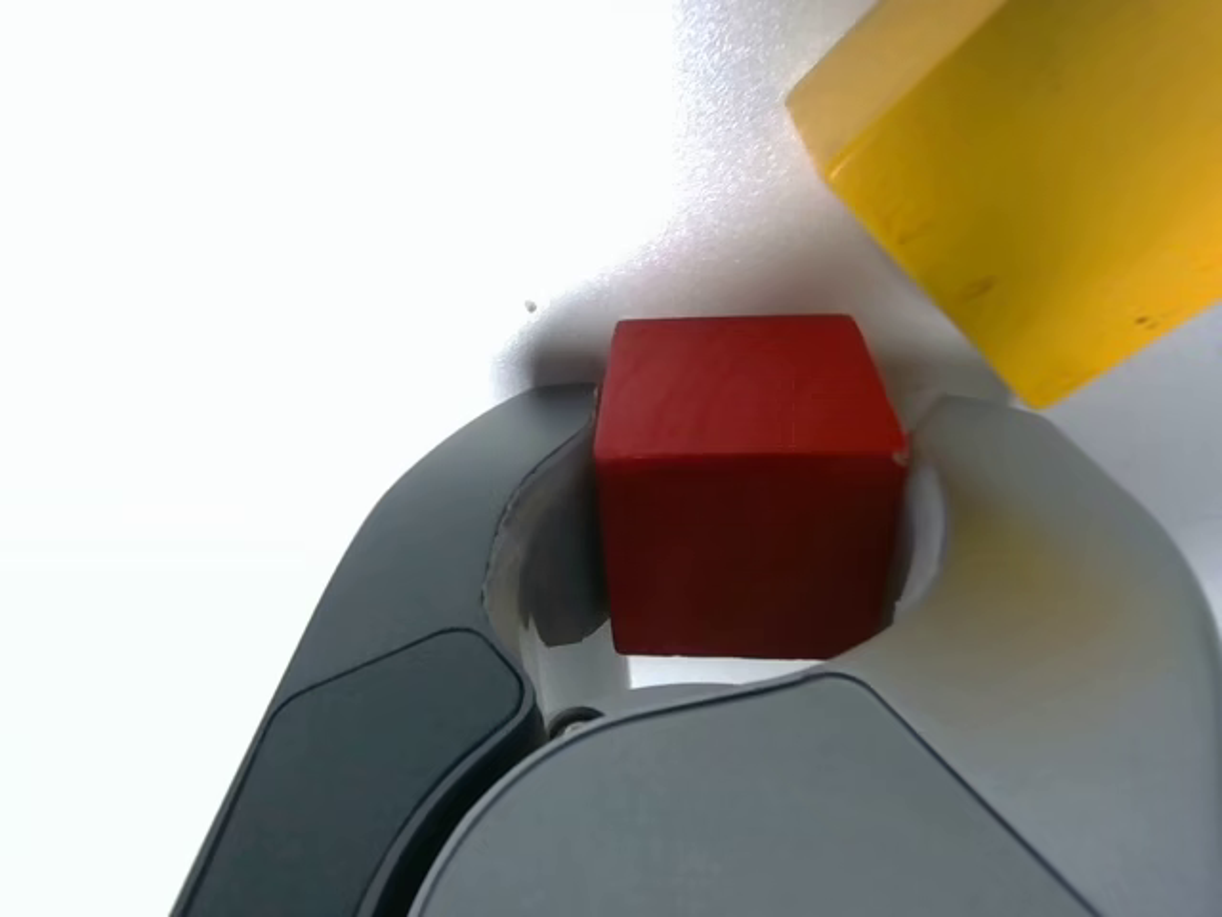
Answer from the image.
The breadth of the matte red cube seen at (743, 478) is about 40mm.
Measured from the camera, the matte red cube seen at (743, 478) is 96mm away.
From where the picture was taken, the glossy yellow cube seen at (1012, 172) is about 71mm away.
